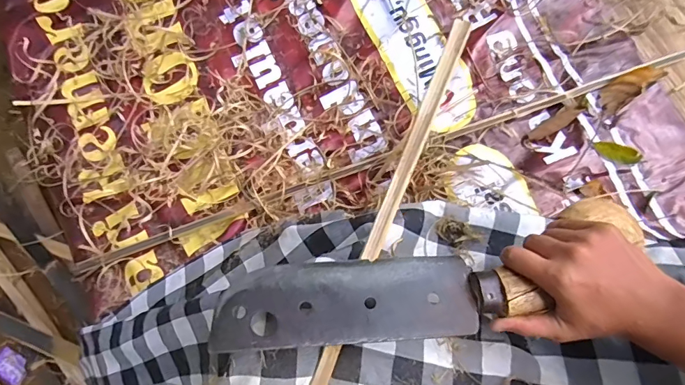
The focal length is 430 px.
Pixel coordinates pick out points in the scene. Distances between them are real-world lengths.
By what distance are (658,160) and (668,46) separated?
0.186m

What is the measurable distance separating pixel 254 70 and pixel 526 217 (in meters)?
0.432

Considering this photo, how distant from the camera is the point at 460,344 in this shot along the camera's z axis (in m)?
0.398

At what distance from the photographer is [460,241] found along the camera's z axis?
1.602ft

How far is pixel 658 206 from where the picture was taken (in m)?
0.560

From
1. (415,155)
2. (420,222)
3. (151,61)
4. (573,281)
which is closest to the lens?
(573,281)

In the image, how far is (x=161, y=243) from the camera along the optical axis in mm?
589

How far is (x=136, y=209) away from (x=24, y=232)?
54.9cm

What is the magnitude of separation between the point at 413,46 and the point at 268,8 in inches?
9.07

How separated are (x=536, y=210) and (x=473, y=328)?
0.271m

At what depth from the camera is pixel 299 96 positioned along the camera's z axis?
0.625 metres

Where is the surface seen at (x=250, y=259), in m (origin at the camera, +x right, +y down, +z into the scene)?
(-0.112, 0.081, 0.522)

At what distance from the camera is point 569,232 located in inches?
13.92

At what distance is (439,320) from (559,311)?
9.5cm

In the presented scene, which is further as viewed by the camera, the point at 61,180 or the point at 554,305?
the point at 61,180

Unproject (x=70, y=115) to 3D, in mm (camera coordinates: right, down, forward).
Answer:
(-400, -114, 635)

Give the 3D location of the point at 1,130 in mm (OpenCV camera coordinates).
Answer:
(-883, -161, 1121)

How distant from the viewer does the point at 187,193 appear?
1.926ft

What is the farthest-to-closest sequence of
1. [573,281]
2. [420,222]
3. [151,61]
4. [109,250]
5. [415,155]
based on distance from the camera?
[151,61]
[109,250]
[420,222]
[415,155]
[573,281]

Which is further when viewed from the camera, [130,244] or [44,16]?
[44,16]

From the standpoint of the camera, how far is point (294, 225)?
493mm

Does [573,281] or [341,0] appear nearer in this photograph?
[573,281]

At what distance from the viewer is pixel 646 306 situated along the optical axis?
31.6cm
